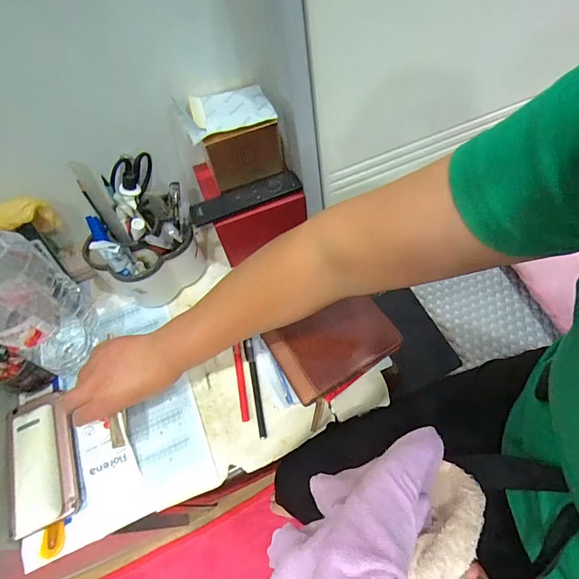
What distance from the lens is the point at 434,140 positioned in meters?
0.520

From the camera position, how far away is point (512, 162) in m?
0.203

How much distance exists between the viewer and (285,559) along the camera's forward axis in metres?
0.285

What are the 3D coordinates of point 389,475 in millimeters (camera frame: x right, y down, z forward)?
(76, 140, 275)

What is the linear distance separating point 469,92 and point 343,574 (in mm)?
569

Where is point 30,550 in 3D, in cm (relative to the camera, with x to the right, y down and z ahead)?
(-28.4, 28.7, 40.0)

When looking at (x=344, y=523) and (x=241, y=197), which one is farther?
(x=241, y=197)

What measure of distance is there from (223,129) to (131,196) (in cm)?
14.2

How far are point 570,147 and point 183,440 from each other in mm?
457

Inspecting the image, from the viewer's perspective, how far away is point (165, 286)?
0.564 meters

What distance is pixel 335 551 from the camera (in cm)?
23.6

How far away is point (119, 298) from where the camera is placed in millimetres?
565

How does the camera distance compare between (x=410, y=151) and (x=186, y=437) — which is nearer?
(x=186, y=437)

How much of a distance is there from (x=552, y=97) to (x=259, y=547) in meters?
1.018

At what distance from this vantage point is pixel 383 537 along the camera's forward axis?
23.7cm

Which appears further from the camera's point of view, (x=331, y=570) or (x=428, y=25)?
(x=428, y=25)

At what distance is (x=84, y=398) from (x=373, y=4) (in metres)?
0.521

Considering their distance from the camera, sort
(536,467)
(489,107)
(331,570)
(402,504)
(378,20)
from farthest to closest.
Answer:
1. (489,107)
2. (378,20)
3. (536,467)
4. (402,504)
5. (331,570)

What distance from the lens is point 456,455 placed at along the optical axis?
13.66 inches

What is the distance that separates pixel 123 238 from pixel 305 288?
12.17 inches

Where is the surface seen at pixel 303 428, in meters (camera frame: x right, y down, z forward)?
(0.017, 0.171, 0.446)

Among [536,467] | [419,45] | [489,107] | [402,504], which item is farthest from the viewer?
[489,107]

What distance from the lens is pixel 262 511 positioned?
90.0cm
